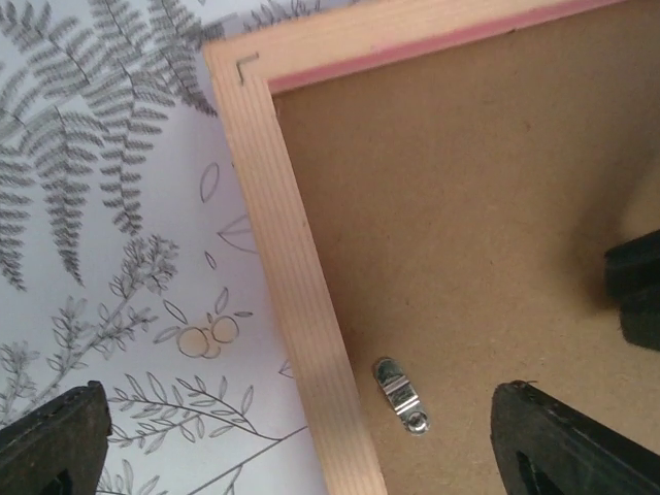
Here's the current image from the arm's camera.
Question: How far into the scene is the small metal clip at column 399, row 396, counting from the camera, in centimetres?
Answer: 13.1 centimetres

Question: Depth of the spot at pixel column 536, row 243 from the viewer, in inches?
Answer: 5.5 inches

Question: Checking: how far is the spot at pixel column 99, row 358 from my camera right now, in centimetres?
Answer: 13.0 centimetres

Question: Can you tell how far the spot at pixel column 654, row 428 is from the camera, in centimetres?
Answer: 13.8 centimetres

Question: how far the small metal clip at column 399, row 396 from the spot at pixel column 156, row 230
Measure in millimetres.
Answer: 89 millimetres

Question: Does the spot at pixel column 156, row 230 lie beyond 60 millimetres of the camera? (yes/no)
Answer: yes

